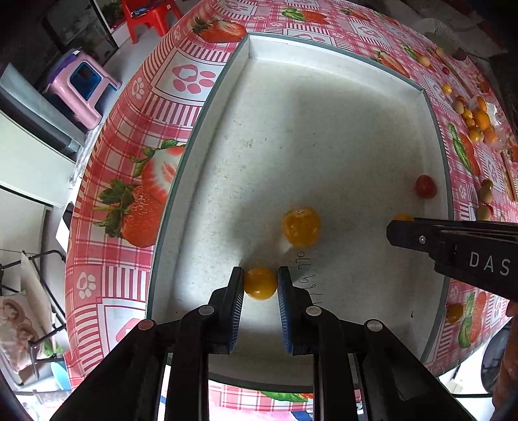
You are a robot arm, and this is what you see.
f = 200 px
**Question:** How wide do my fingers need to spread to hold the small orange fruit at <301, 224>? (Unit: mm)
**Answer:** 24 mm

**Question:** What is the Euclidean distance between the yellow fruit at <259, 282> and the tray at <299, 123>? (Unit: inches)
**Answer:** 5.0 in

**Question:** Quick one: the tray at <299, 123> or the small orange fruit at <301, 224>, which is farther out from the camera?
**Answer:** the tray

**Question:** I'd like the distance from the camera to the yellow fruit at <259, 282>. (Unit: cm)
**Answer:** 11.4 cm

